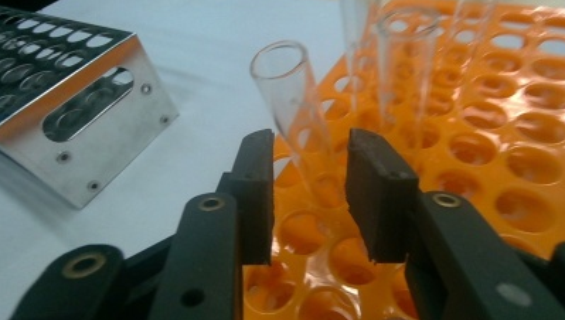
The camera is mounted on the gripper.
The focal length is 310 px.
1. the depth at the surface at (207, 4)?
That's 15.5 in.
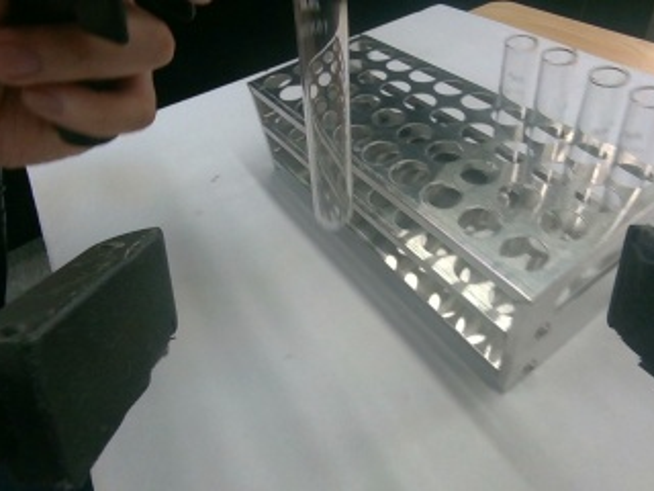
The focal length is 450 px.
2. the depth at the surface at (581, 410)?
That's 7.6 in.
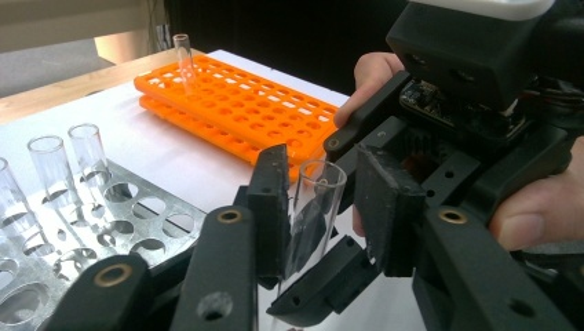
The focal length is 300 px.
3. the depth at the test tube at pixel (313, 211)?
That's 3.5 in.
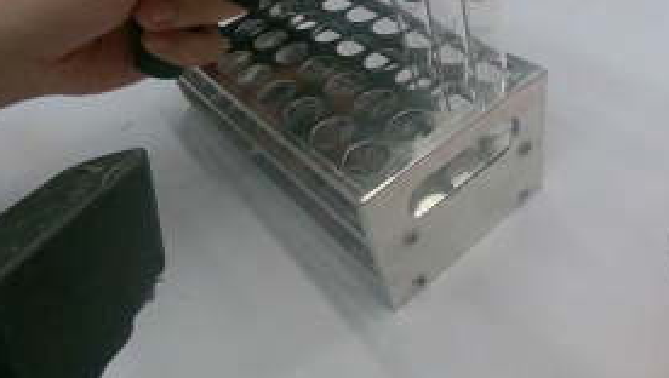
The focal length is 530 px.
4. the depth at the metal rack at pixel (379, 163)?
That's 7.8 in.
